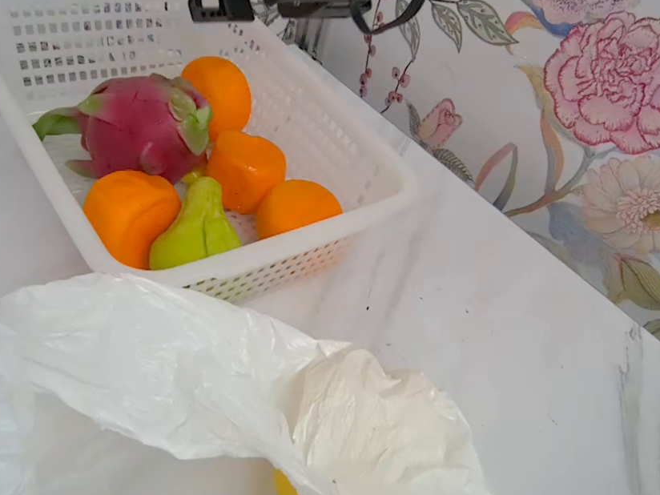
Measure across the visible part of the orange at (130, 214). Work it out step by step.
Physical size ≈ 5.8 cm
Edges: (89, 191), (163, 232)
Size in pixels = √((163 - 89)² + (232 - 191)²) = 85 px
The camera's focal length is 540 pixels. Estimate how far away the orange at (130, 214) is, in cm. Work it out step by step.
Depth = focal length × physical size / size in pixels = 540 × 5.8 / 85 = 36.8 cm
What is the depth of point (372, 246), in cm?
53.6
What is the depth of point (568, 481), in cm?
41.8
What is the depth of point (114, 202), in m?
0.388
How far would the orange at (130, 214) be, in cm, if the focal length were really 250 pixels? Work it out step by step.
Depth = focal length × physical size / size in pixels = 250 × 5.8 / 85 = 17.1 cm
